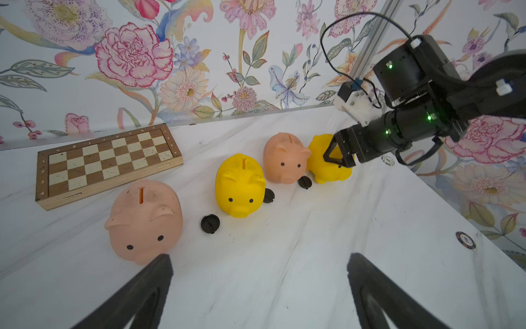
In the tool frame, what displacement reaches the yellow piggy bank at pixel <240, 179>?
36 mm to the left; 85 mm down; 209 mm forward

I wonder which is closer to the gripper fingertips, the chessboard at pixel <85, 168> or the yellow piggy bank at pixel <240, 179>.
the yellow piggy bank

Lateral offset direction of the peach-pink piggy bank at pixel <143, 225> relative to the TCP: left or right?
left

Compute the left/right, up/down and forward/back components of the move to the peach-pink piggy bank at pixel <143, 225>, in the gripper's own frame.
157 mm to the left; 97 mm down; 122 mm forward

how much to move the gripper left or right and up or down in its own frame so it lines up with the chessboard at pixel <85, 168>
341 mm to the left; 86 mm down

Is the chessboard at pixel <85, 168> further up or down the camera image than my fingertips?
up

